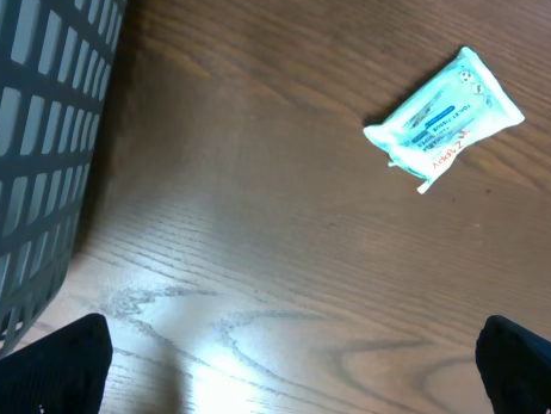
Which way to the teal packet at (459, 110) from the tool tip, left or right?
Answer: right
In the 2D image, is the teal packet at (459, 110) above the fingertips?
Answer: yes
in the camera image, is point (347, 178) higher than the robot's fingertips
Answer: yes
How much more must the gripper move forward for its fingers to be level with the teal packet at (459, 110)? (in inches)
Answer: 10.7 in
